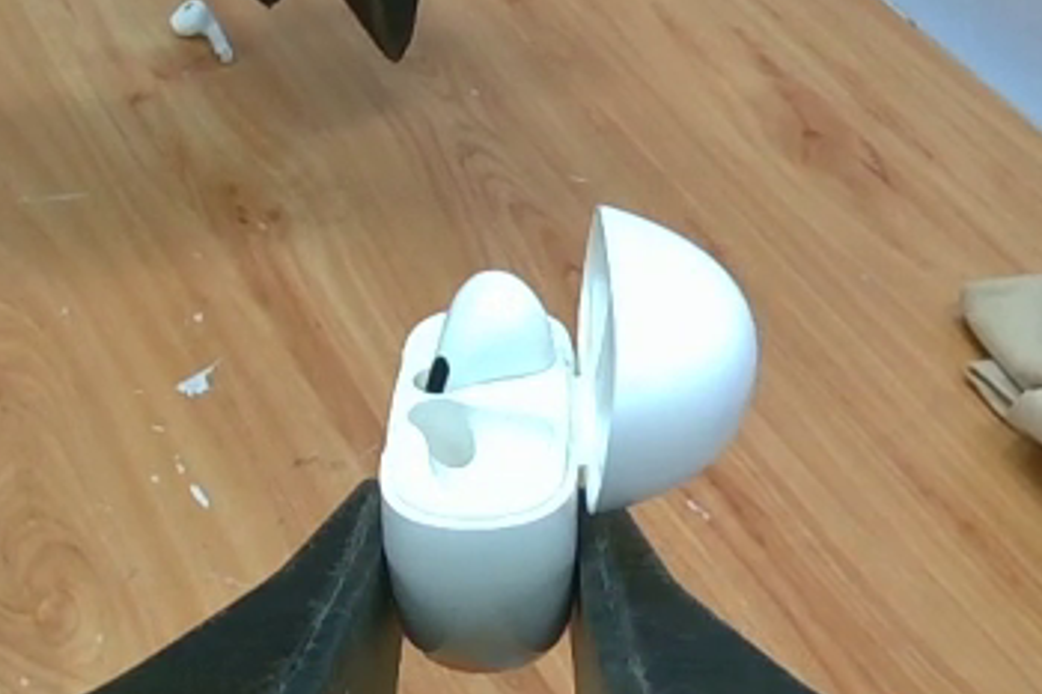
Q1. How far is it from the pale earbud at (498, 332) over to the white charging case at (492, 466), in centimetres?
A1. ~2.0 centimetres

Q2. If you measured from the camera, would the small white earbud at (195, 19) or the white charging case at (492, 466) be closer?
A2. the white charging case

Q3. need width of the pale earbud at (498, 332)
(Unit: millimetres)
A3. ~13 millimetres

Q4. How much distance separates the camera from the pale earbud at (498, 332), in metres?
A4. ~0.133 metres

